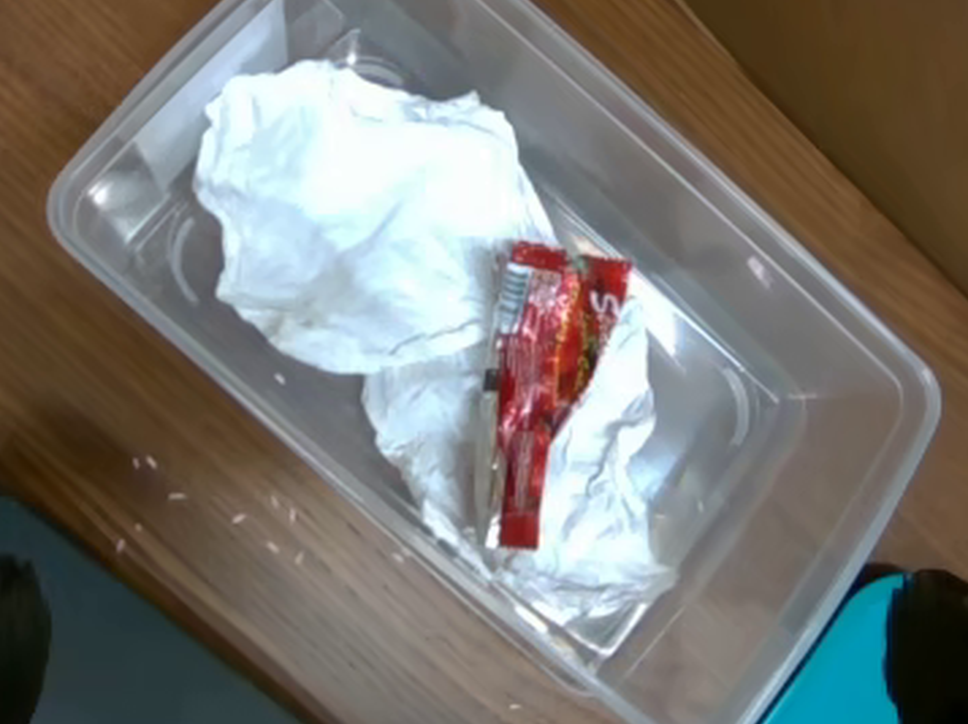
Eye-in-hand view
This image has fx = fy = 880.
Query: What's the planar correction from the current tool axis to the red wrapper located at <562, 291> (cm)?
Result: Shift 4.1 cm right and 10.4 cm down.
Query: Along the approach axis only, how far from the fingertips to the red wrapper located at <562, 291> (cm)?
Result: 29.0 cm forward.
